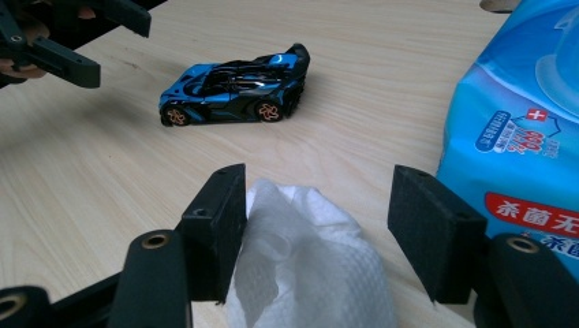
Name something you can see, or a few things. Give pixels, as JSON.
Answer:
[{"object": "crumpled white wipe", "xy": [307, 272]}]

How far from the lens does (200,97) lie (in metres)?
0.255

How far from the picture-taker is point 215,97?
24.9cm

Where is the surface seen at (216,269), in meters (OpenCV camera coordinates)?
(-0.017, 0.025, 0.069)

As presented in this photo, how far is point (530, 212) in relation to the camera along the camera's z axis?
0.350ft

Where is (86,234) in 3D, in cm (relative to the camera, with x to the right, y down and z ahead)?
(-14.4, 5.0, 21.0)

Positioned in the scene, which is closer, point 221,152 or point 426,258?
point 426,258

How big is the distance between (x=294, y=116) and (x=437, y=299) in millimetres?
193

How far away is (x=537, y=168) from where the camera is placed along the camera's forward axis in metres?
0.104

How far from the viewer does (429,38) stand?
0.283m

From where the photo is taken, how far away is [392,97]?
0.778ft

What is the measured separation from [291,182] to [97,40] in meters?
0.501

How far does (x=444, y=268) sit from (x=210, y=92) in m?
0.230

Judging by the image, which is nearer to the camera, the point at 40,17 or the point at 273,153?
the point at 273,153

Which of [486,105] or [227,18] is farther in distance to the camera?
[227,18]

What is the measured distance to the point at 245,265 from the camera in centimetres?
9.0

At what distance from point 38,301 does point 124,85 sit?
36.6 cm

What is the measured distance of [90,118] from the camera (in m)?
0.324
